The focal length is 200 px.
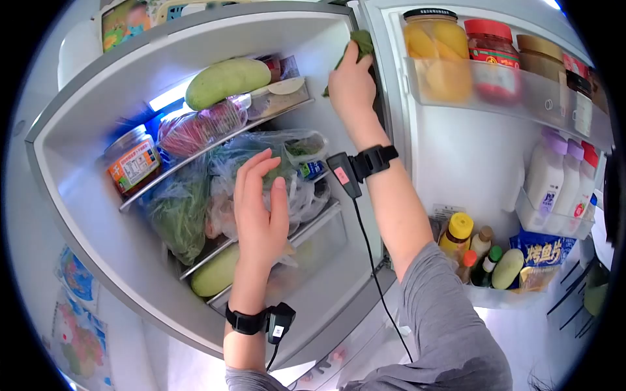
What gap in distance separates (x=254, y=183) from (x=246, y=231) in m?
0.056

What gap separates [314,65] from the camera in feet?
1.295

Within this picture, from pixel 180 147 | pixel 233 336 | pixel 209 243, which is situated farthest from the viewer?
pixel 209 243

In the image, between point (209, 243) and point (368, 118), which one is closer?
point (368, 118)

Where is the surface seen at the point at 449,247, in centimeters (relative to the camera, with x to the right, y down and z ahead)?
(28.4, 10.5, 33.3)

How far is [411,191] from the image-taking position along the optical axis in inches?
9.78

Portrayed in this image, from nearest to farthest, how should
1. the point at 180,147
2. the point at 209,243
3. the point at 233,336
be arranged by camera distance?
1. the point at 233,336
2. the point at 180,147
3. the point at 209,243

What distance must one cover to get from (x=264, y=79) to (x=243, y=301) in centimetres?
36.1

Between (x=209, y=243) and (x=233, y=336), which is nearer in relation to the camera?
(x=233, y=336)

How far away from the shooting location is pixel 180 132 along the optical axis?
0.244 m

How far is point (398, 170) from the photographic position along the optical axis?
25.1 cm

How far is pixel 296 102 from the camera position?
0.379m

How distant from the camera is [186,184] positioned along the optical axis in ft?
1.051

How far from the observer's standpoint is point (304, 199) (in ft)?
1.347

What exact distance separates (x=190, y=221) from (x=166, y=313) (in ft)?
0.567

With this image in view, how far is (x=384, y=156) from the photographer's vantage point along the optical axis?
248 millimetres

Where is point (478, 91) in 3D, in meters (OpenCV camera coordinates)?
(0.213, -0.133, 0.162)

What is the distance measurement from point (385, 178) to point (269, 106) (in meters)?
0.236

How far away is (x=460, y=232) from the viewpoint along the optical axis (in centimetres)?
30.6

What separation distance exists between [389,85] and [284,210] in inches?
9.84

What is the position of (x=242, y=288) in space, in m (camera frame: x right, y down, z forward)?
(-0.087, 0.116, 0.223)

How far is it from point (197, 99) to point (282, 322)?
1.113ft
